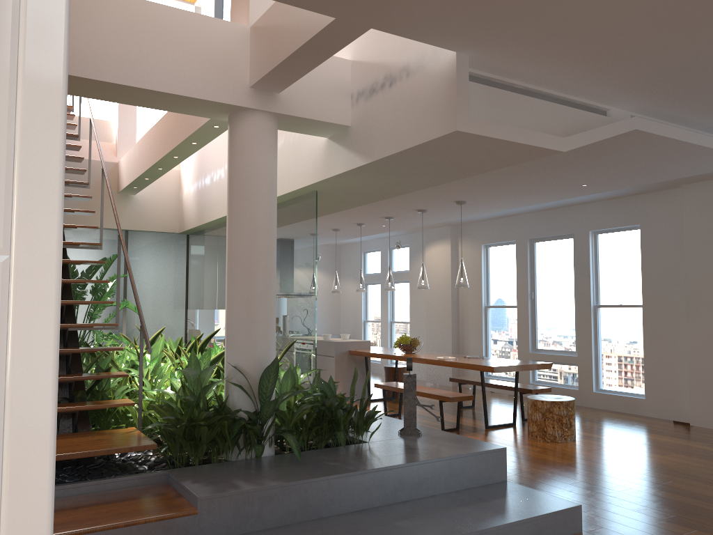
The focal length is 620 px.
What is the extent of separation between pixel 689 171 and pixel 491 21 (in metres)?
3.41

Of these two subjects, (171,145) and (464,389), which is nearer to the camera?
(171,145)

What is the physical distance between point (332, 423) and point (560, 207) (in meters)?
5.68

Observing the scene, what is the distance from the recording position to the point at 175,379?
4207mm

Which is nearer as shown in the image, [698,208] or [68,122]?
[698,208]

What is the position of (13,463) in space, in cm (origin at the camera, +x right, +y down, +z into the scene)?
(-22, 13, 40)

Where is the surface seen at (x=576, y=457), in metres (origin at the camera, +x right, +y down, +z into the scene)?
(1.92, 1.66, 5.39)

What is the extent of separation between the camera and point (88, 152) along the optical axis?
24.7 ft

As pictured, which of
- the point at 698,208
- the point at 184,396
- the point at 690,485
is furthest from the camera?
the point at 698,208

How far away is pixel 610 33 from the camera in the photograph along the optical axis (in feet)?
10.4

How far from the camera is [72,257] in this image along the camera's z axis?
7.37m

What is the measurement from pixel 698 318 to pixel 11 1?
7623mm

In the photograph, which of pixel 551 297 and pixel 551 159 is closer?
pixel 551 159

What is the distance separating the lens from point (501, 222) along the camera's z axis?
963 cm

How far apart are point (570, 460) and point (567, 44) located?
11.6ft

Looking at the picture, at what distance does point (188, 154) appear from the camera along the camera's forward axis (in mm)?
5664

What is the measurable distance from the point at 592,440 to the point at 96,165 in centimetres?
638

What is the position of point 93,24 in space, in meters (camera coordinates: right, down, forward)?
(-1.48, -1.37, 3.48)

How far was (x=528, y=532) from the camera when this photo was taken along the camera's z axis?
3368 mm

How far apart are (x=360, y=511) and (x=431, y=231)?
25.6ft

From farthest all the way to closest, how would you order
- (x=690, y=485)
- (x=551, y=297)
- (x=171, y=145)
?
1. (x=551, y=297)
2. (x=171, y=145)
3. (x=690, y=485)

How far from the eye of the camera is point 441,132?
3495 millimetres

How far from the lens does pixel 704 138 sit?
4699mm
